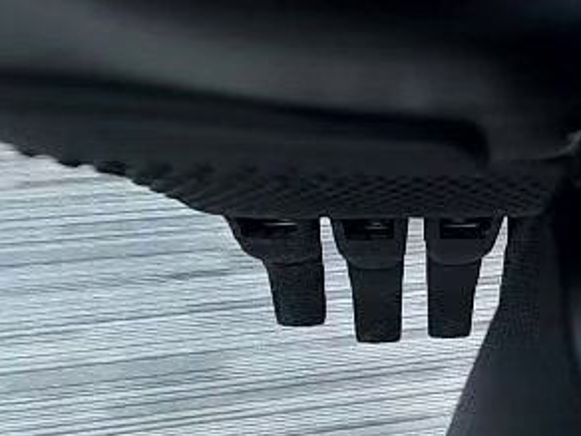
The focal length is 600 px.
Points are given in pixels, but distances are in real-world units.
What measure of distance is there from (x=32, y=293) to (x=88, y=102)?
2.350 feet

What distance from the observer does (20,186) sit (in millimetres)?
795

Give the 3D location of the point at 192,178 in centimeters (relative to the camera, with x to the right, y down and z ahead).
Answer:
(-1.2, -0.5, 8.3)

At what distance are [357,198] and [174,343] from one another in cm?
62.4

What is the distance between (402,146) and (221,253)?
65.9cm

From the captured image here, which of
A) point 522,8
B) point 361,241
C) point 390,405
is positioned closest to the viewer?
point 522,8

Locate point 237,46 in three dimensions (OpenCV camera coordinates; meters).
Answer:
(-0.004, -0.016, 0.060)

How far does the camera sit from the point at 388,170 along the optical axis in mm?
74

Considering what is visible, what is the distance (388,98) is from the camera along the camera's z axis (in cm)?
6.2

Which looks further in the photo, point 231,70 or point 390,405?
point 390,405

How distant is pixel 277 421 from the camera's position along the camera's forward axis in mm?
623

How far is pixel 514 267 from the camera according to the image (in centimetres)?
6.7

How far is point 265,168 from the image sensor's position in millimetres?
76

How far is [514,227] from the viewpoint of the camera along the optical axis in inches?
3.40

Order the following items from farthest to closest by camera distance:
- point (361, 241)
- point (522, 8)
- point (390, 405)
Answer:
point (390, 405), point (361, 241), point (522, 8)

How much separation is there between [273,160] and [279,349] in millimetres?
601

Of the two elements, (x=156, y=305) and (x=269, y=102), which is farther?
(x=156, y=305)

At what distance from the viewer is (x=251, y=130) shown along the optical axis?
0.07 m

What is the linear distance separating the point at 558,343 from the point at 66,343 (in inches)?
27.74

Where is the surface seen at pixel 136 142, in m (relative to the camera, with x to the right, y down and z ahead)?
(-0.016, -0.008, 0.072)

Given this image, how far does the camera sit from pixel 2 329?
72.1cm

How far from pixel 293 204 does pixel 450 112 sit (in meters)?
0.04
